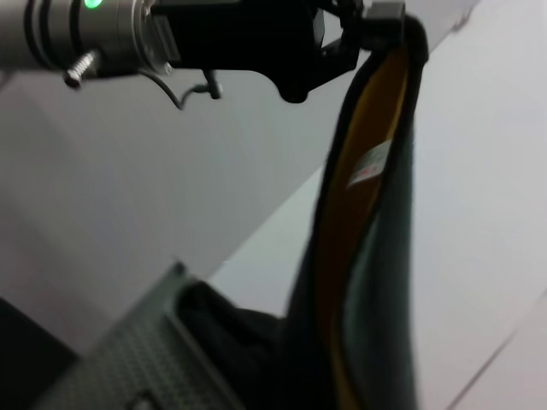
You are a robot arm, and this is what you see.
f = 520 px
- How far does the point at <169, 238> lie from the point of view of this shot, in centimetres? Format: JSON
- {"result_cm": 71.8}
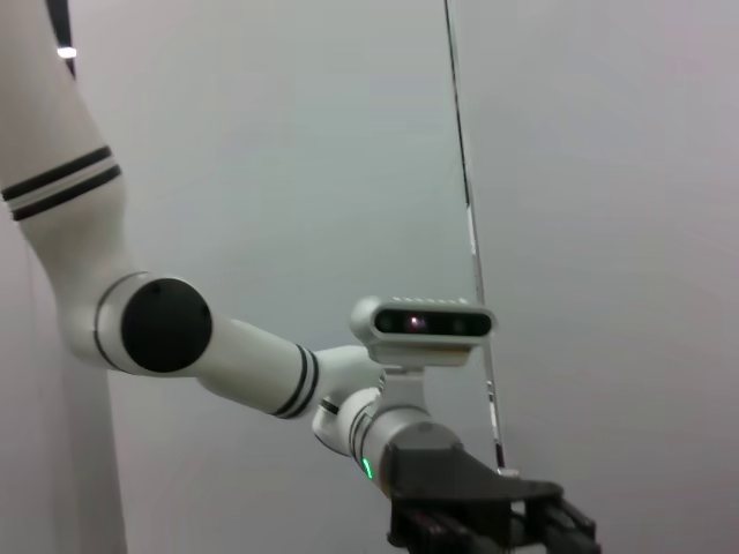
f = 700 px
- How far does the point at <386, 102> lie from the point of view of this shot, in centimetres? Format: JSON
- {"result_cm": 72.6}
